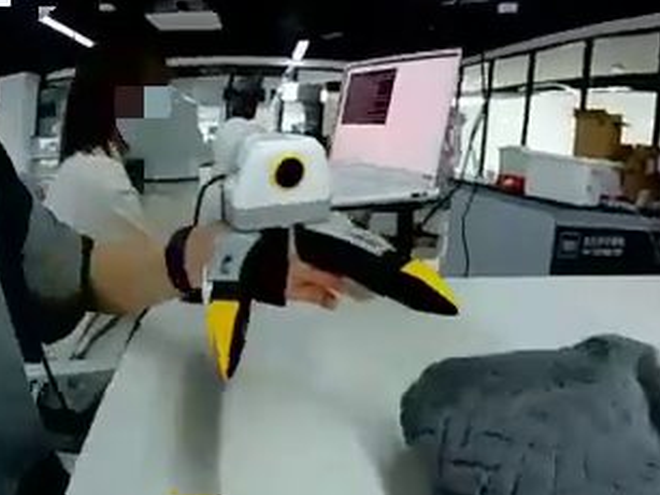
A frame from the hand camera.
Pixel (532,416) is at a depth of 0.20 m.
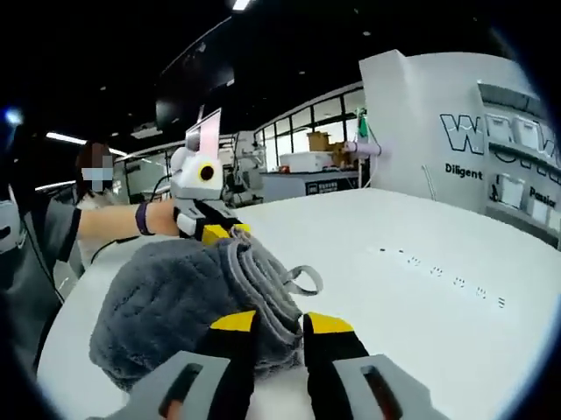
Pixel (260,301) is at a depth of 0.11 m.
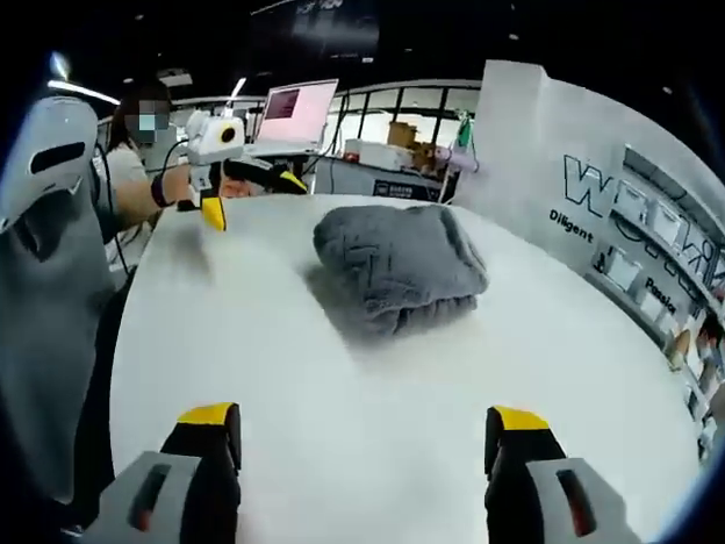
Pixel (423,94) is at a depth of 3.33 m.
